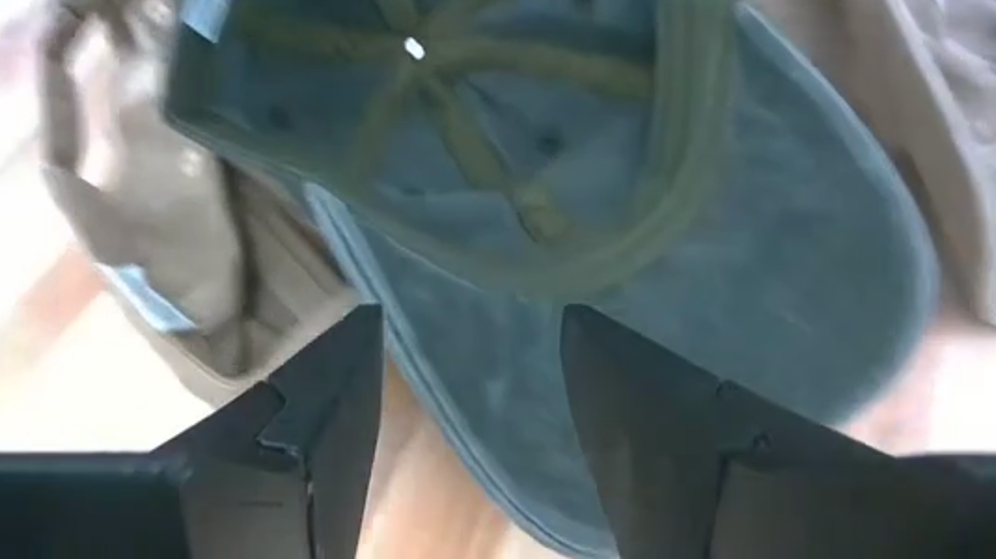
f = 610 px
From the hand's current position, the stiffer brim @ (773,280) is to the right.
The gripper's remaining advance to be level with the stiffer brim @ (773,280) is 3.2 inches.
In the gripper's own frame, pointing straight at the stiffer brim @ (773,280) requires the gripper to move down.
